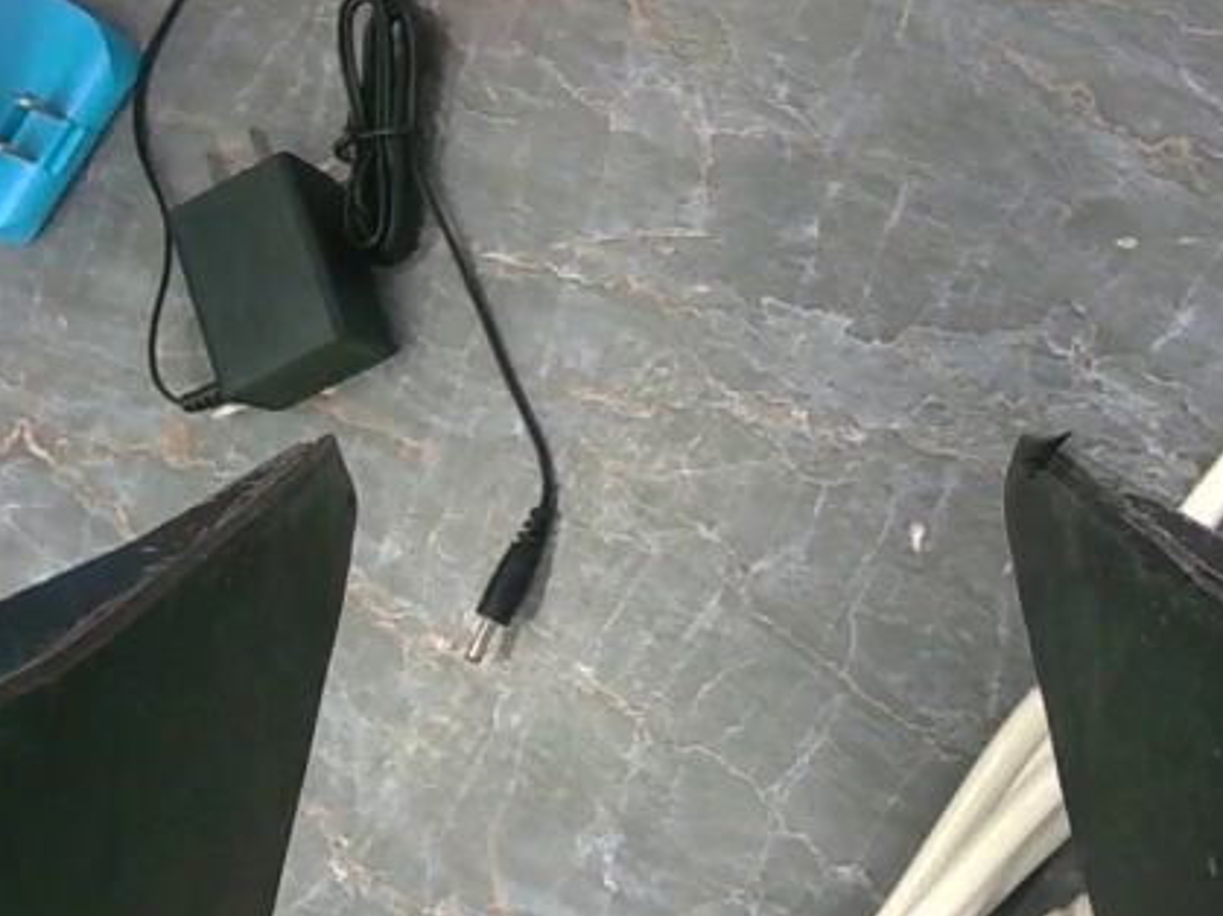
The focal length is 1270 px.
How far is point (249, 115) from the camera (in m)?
0.32
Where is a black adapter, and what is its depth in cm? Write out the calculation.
Position in the image: (281, 278)
Edges: (244, 169), (309, 399)
Apparent size = sqrt((309 - 244)^2 + (399 - 169)^2) = 239 px
True size: about 5.5 cm
Depth = focal length * true size / apparent size = 1270 * 5.5 / 239 = 29.2 cm
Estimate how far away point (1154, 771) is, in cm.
10.2
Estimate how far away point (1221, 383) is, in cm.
25.3
